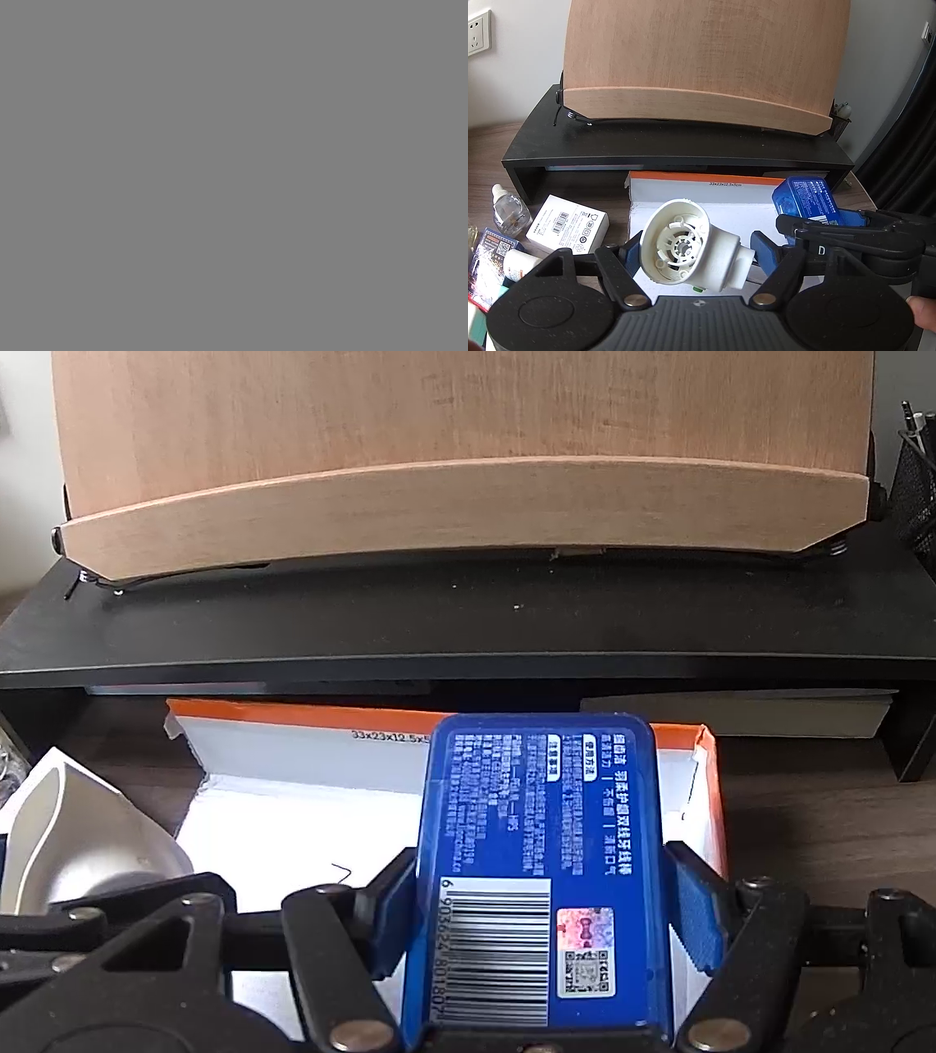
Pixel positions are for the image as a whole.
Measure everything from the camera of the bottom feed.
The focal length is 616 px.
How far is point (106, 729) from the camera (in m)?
0.294
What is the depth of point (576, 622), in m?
0.215
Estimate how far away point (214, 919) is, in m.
0.080
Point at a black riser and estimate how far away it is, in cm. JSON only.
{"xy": [456, 638], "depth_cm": 21.3}
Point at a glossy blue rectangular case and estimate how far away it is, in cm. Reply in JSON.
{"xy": [538, 860], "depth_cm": 12.2}
